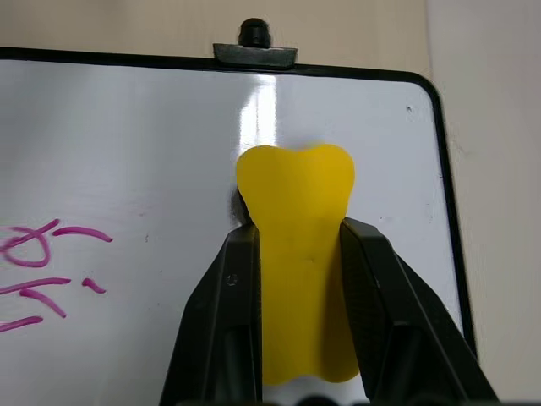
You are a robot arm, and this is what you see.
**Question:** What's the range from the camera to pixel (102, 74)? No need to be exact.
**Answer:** I'd estimate 11 centimetres.

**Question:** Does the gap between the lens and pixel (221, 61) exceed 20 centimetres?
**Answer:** no

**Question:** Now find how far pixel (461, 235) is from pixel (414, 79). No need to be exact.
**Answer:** Close to 6 centimetres.

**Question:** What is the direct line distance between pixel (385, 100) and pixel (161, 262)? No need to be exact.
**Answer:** roughly 10 centimetres

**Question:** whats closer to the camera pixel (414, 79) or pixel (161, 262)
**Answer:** That's pixel (161, 262).

